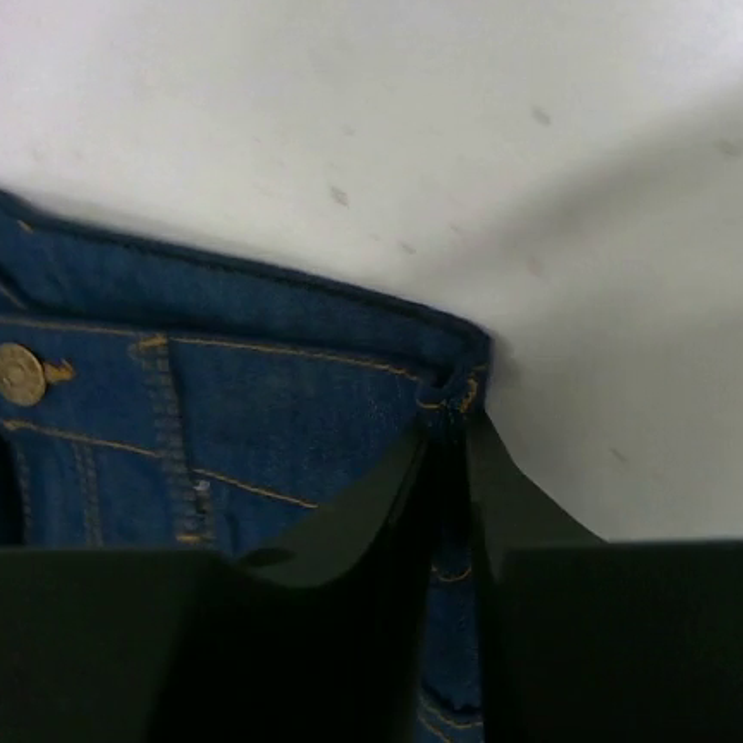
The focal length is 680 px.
Q1. The gripper needs to line up with the denim located at column 224, row 391; what side-to-side move does that take?
A1. left by 5.8 cm

Q2. How far forward until the jaws are level with the denim located at column 224, row 391?
A2. approximately 1.9 cm

